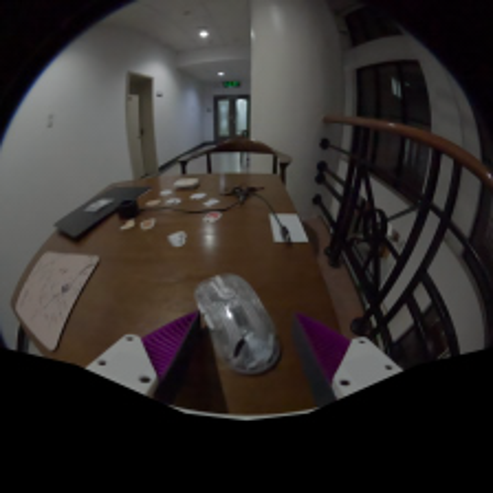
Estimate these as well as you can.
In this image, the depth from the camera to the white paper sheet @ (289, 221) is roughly 38.5 cm.
